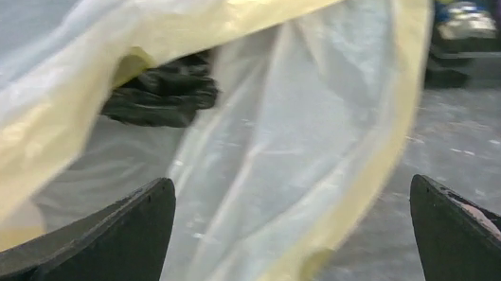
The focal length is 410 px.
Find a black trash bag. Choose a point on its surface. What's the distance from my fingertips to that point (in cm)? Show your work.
Where the fingertips would meet: pixel (290, 187), depth ≈ 14.9 cm
Black trash bag: pixel (160, 99), depth ≈ 23.4 cm
Forward = object depth - fingertip depth = 23.4 - 14.9 = 8.5 cm
Right of the fingertips ≈ -7.6 cm
Down from the fingertips ≈ -4.0 cm
Total distance = sqrt(forward^2 + right^2 + down^2) = sqrt(8.5^2 + (-7.6)^2 + (-4.0)^2) = 12.1 cm
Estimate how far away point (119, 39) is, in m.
0.196
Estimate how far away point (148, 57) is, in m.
0.216
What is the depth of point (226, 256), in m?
0.255
